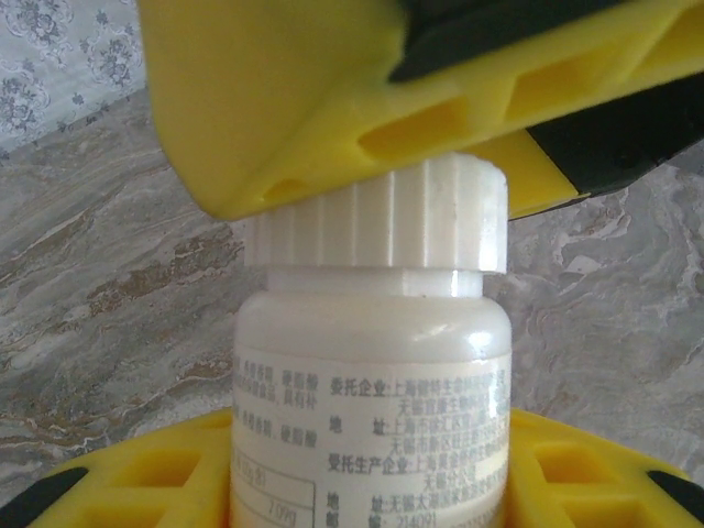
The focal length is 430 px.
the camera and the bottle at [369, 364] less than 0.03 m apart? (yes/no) No.
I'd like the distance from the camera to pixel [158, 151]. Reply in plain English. Pixel [158, 151] is at a depth of 0.432 m.
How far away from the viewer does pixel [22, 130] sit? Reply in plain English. The camera sees pixel [22, 130] at a depth of 0.420 m.
